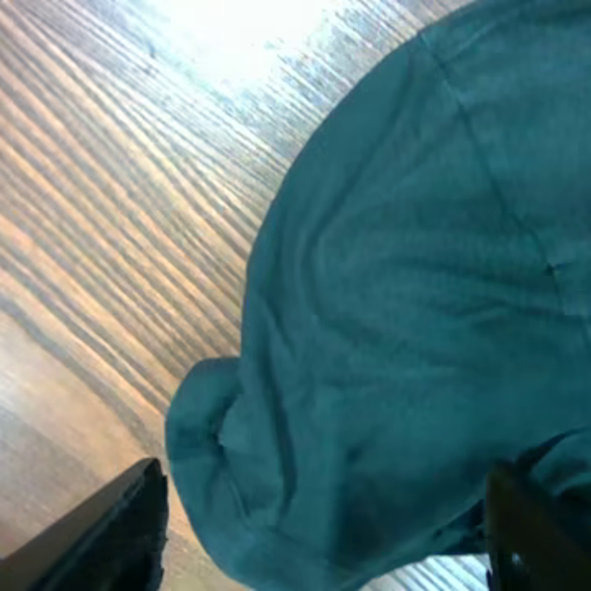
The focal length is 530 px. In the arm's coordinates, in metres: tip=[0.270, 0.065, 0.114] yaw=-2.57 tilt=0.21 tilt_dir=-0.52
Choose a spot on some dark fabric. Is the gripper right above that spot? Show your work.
Dark fabric: at (552, 261)
Where the gripper would land: (357, 298)
Gap right in the image: about 0.075 m
Gap up in the image: about 0.017 m
Image right, in the arm's axes = (cos(yaw), sin(yaw)) = (cos(-2.57), sin(-2.57)) = (-0.841, -0.541)
Image up, in the arm's axes = (-sin(yaw), cos(yaw)) = (0.541, -0.841)
Move = gap right * image right + gap up * image up = 0.075 * (-0.841, -0.541) + 0.017 * (0.541, -0.841) = (-0.054, -0.055) m
Goal = tip + move = (0.270, 0.065) + (-0.054, -0.055) = (0.216, 0.010) m
Distance to move = sqrt((-0.054)^2 + (-0.055)^2) = 0.077 m
Lined up (within 0.02 m)? 0.077 >= 0.02, so no
